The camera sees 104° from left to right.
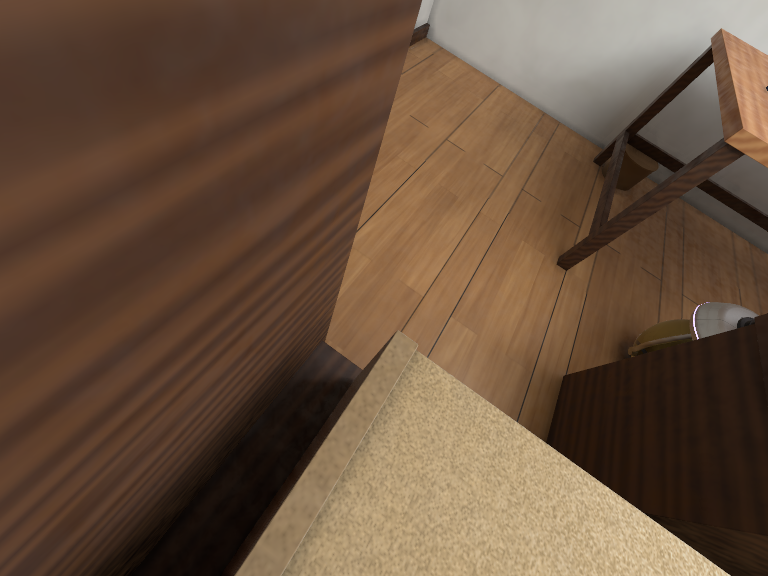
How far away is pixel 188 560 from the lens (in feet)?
1.841

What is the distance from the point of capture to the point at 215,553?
0.575 meters

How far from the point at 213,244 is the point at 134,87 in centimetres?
9.1

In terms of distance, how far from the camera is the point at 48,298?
0.112 meters

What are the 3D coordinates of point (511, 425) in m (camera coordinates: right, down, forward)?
(0.195, 0.210, 0.462)

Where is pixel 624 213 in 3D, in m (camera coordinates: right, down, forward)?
(0.963, -0.298, 1.212)

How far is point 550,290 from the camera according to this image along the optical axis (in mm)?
1419

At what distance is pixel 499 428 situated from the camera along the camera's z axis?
17.91 inches

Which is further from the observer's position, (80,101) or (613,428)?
(613,428)

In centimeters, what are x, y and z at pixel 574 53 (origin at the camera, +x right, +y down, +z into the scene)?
(121.6, -149.7, 193.1)

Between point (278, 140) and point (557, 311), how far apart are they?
4.858 ft

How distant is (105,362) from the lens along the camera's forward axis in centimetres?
15.8

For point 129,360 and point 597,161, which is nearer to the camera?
point 129,360

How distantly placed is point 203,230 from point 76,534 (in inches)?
11.74

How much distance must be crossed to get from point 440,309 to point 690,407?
73.3 centimetres

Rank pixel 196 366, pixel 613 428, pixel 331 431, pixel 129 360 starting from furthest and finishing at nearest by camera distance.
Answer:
pixel 613 428
pixel 331 431
pixel 196 366
pixel 129 360

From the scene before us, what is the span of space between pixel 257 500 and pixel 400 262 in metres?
0.909

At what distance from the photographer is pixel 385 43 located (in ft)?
0.662

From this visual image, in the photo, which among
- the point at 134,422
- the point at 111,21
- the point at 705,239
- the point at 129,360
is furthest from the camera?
the point at 705,239

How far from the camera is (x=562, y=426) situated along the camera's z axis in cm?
105.0

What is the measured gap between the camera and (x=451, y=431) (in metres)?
0.435

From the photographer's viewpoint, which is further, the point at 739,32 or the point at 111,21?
the point at 739,32

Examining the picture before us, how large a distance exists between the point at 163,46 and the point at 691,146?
2876 mm
